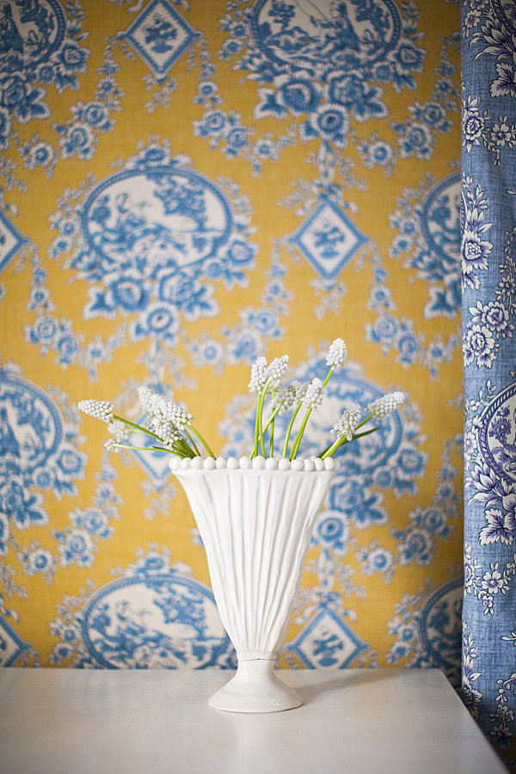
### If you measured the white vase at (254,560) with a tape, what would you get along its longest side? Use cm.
19

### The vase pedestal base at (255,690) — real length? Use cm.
7

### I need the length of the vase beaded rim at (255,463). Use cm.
13

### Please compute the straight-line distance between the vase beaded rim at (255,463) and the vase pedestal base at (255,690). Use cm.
17

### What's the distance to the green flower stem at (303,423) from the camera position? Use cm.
81

